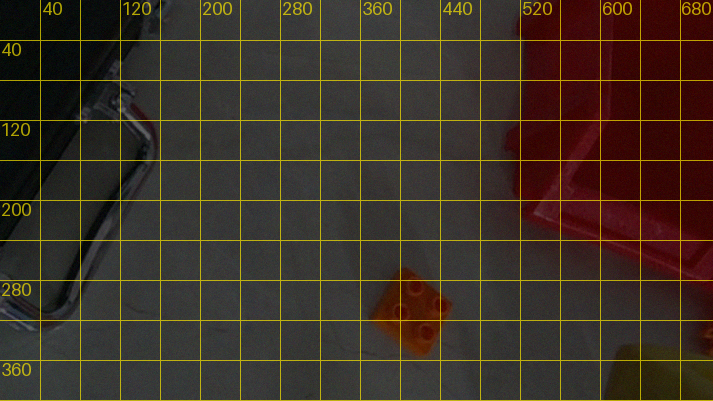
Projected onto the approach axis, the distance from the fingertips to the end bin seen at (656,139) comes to 29.4 centimeters.
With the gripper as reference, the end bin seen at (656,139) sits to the right.
